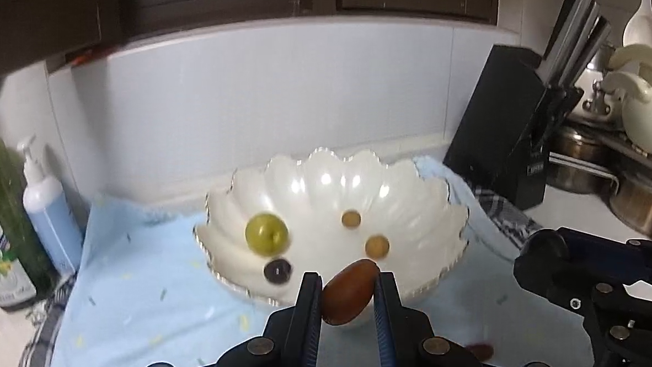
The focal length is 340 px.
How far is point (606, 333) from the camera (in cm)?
7.7
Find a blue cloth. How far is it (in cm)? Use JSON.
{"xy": [147, 299], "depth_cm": 31.1}
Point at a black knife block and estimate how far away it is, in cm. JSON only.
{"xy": [496, 148], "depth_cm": 44.9}
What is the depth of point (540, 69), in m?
0.346
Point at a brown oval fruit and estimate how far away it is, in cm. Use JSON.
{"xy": [346, 294], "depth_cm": 11.5}
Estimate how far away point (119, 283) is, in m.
0.325
